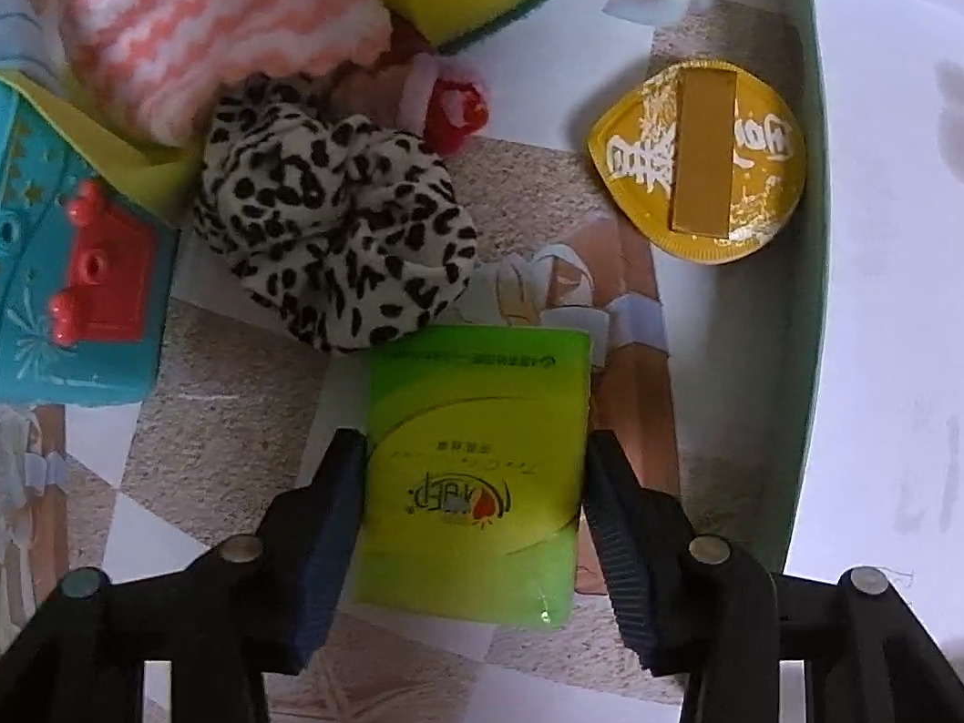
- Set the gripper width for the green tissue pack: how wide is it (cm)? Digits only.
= 4.4
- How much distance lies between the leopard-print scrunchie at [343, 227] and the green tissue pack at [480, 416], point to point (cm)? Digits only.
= 4.6
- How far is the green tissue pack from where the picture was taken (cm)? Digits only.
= 10.9
